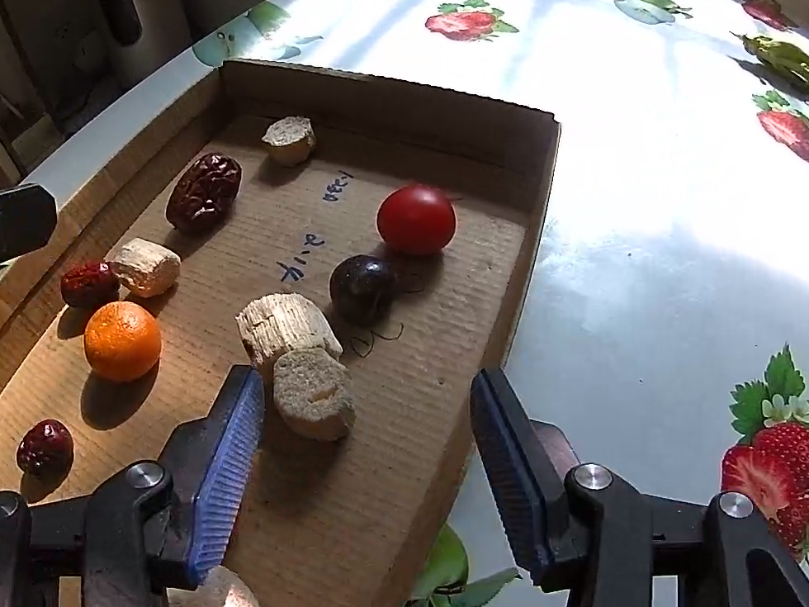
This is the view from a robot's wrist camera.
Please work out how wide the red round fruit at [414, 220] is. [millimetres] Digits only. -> 32
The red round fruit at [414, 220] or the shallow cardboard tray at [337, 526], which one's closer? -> shallow cardboard tray
